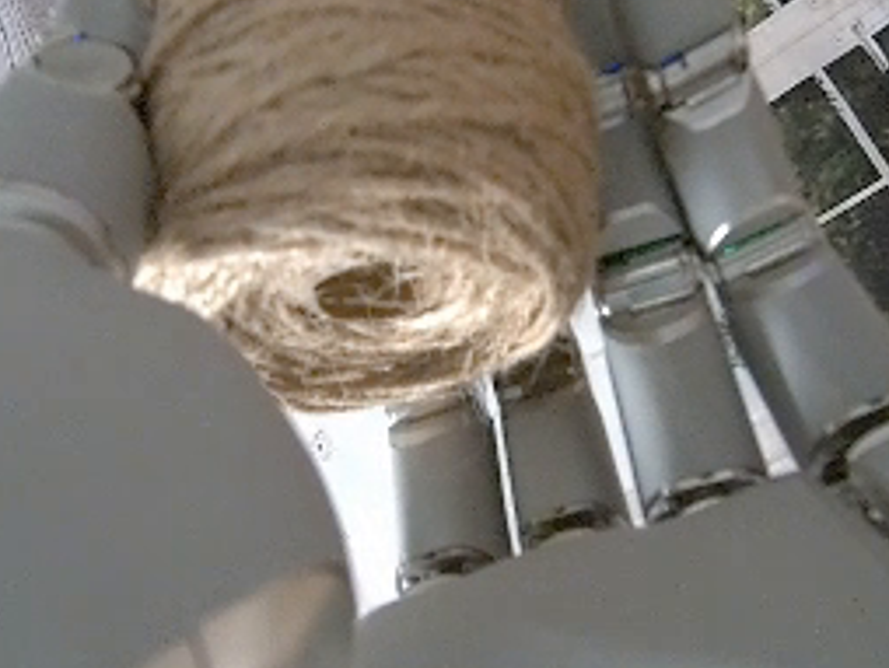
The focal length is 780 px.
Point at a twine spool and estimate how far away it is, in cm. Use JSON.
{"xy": [365, 71], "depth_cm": 8.6}
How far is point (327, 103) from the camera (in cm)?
8.6
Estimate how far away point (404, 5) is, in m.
0.088
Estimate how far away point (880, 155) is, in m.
0.446
